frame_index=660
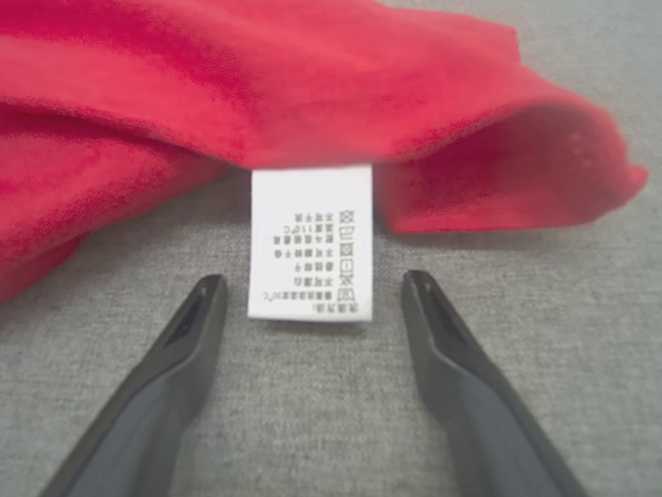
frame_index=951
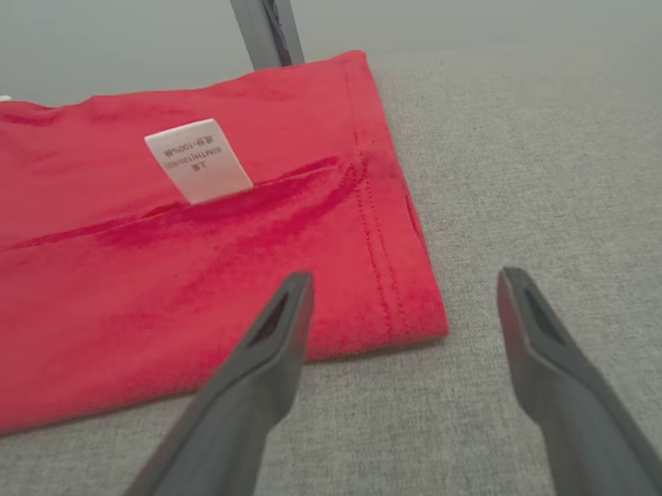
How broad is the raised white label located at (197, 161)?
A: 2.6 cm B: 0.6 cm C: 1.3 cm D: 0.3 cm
A
